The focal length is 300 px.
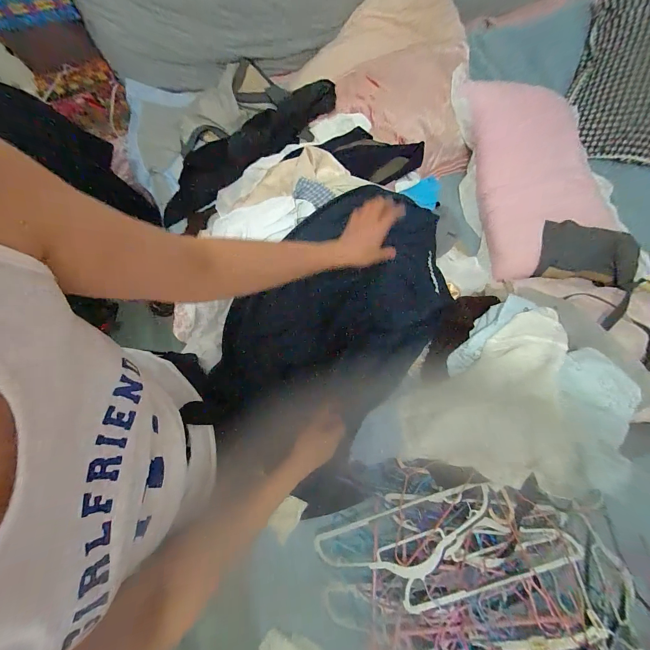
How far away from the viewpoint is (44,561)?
165 mm

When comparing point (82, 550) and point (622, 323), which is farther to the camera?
point (622, 323)

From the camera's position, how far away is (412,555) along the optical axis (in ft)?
2.099

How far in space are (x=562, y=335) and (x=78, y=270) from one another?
30.54 inches

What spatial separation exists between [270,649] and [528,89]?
1.795 m

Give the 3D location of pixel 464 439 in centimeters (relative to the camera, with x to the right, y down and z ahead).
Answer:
(30.4, 25.0, 64.6)

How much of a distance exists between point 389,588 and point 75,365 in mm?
777

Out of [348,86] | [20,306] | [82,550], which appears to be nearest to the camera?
[20,306]

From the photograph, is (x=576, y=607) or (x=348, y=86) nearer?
(x=576, y=607)

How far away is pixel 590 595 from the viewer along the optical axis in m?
0.646

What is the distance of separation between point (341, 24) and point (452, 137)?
1.944 ft

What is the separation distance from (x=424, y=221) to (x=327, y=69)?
0.854 metres

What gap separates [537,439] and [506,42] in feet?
4.798

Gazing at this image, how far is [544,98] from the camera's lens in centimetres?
105.1

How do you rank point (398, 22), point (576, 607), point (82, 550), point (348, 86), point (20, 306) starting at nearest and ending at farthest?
point (20, 306) < point (82, 550) < point (576, 607) < point (348, 86) < point (398, 22)

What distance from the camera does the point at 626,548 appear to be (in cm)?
69.5

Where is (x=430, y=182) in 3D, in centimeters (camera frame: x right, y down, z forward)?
(26.0, -35.3, 73.2)

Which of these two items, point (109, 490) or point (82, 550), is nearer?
point (82, 550)

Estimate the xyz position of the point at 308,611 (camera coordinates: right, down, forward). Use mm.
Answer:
(-35, 623, 645)

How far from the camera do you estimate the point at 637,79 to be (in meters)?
0.992

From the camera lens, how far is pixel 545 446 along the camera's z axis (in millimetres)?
572

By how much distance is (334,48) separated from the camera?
3.412 feet

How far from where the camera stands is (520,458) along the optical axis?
0.599 m
